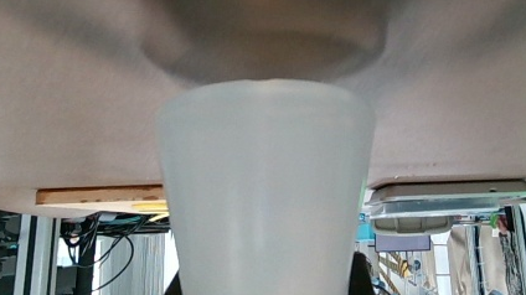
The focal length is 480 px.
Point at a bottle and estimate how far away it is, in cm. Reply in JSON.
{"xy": [267, 197], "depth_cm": 12.1}
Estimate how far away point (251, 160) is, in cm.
12.1
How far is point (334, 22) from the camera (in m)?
0.121
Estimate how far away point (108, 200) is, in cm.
51.3
